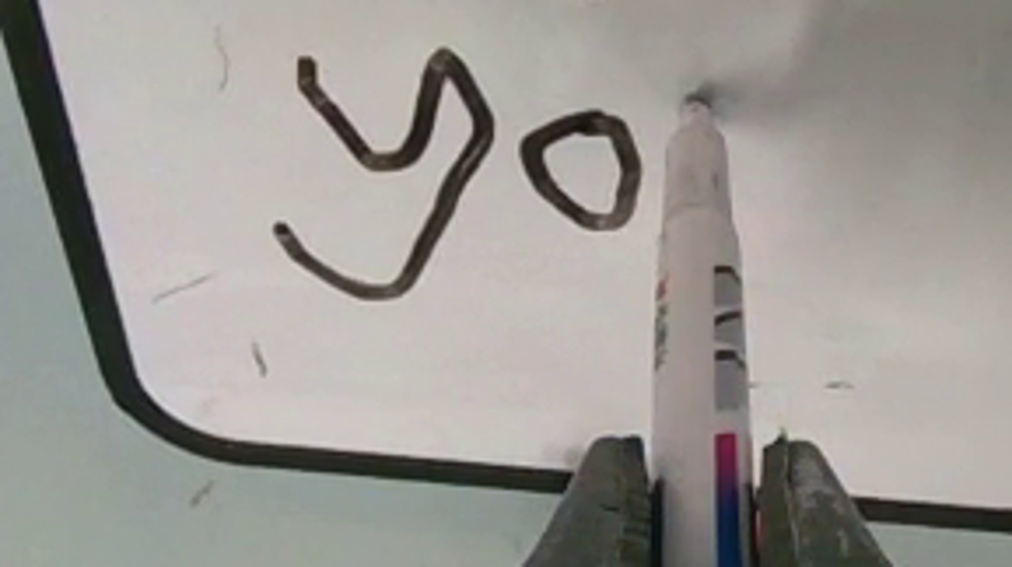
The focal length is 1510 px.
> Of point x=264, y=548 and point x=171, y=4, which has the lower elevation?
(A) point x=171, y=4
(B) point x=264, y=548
B
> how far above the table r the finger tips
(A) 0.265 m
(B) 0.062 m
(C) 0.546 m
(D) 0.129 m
D
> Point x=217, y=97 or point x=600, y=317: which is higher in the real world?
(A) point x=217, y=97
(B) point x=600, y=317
A
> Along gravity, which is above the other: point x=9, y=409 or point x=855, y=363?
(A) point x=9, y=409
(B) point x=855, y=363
B
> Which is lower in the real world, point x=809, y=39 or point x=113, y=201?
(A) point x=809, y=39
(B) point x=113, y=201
B
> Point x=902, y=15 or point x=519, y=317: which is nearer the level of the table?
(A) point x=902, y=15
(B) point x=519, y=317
B
